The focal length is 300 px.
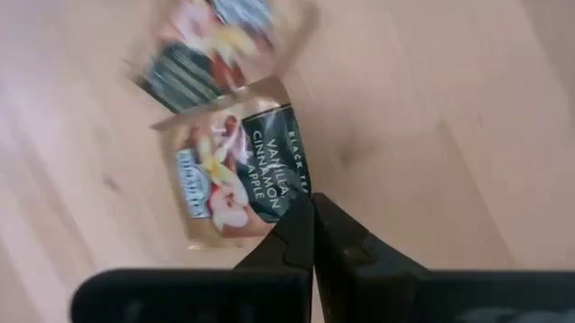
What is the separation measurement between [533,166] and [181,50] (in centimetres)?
16.4

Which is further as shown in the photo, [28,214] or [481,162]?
[28,214]

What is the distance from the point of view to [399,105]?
0.425 ft

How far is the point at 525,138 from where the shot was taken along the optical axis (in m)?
0.124

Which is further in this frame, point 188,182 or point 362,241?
point 188,182

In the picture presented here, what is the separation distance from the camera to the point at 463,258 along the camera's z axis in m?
0.130

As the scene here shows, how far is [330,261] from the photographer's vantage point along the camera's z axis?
0.077 meters

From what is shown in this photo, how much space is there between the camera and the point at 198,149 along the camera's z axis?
14.1 centimetres

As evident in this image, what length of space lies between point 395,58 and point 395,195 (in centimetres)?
6.0

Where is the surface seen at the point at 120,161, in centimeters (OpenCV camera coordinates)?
(-8.4, 0.0, 14.8)

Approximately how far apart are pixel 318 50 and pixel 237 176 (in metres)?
0.068

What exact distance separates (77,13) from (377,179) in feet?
0.548

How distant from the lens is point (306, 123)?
0.135 metres

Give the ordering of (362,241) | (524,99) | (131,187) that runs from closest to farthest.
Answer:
(362,241), (524,99), (131,187)

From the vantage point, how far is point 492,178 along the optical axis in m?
0.126

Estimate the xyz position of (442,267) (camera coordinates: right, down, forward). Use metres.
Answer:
(0.069, 0.047, 0.132)

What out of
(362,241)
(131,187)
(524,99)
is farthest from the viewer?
(131,187)

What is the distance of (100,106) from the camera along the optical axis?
0.148 metres

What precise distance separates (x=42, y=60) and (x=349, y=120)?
0.519ft

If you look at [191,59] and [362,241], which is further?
[191,59]

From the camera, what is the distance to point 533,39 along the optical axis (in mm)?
121

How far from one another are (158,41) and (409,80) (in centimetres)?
11.7

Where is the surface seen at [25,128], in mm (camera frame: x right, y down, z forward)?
(-138, -17, 154)
